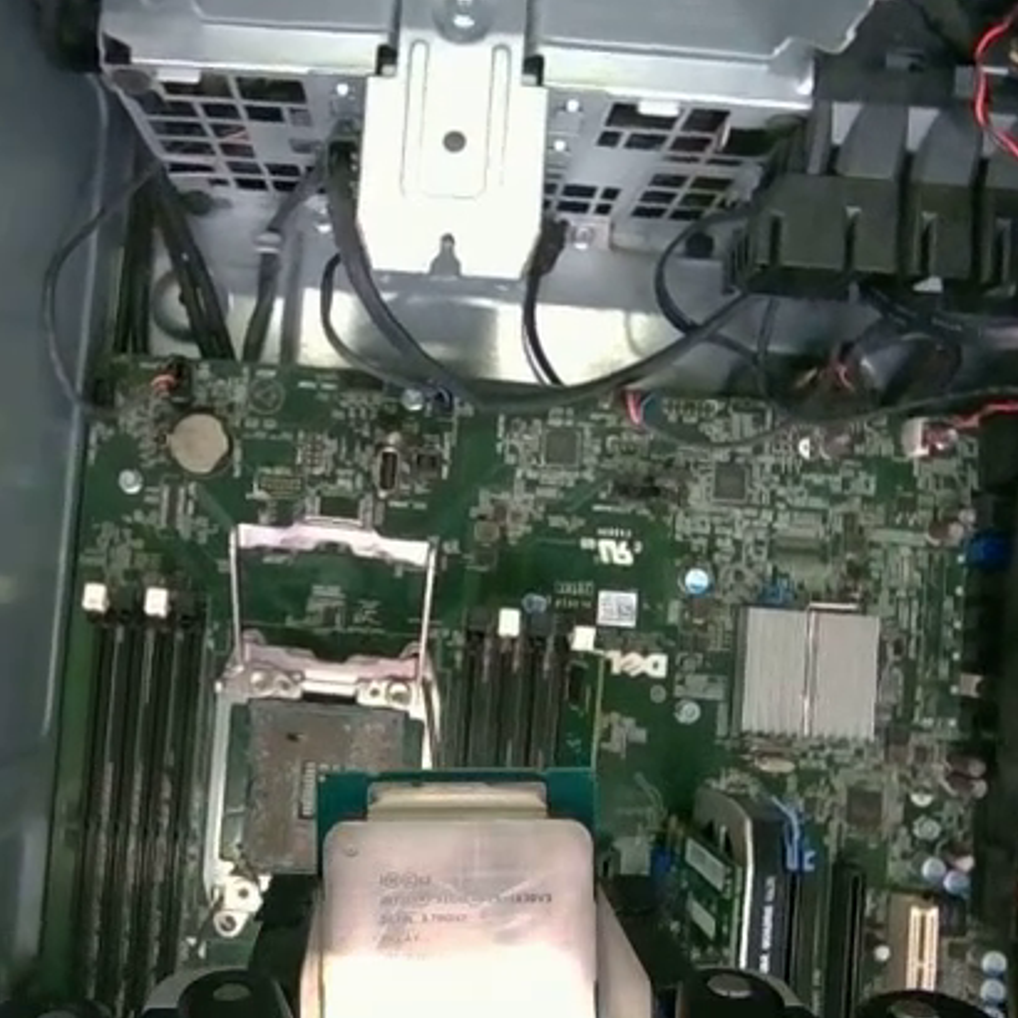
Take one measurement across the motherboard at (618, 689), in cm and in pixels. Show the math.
Actual span ≈ 30.4 cm
Edges: (65, 685), (966, 692)
Apparent span = √((966 - 65)² + (692 - 685)²) = 901 px
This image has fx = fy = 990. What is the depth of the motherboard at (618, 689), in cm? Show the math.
Distance = focal length · actual span / apparent span = 990 · 30.4 / 901 = 33.4 cm
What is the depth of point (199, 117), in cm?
29.5
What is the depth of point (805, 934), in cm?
32.2
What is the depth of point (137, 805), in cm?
33.0
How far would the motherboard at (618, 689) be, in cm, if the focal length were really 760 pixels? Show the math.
Distance = focal length · actual span / apparent span = 760 · 30.4 / 901 = 25.6 cm
